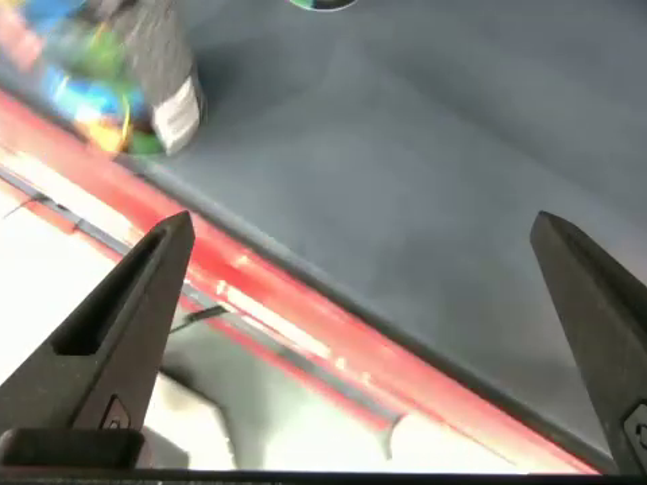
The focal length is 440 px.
> What's the distance from my viewpoint to pixel (405, 24)?
0.294 meters.
> What's the straight distance from pixel (119, 365) over to pixel (405, 24)?
0.288 meters.
> From the camera, how far is pixel (607, 125)?
0.302 meters.
